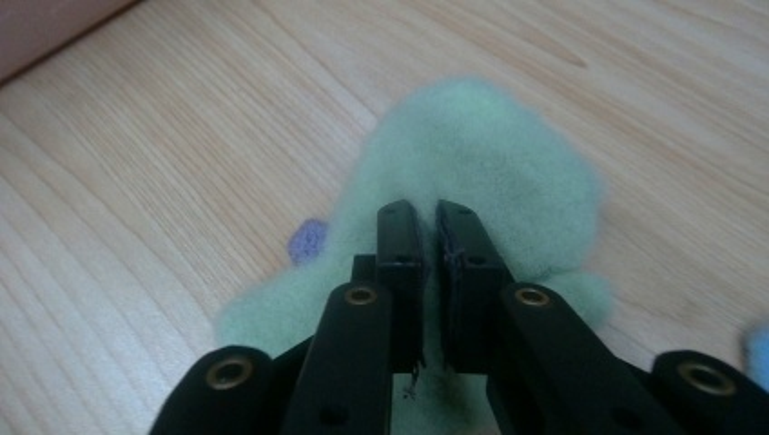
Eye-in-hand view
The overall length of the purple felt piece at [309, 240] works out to 16 millimetres.
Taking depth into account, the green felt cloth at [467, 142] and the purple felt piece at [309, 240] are 56 millimetres apart.
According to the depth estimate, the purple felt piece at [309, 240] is 124 millimetres from the camera.
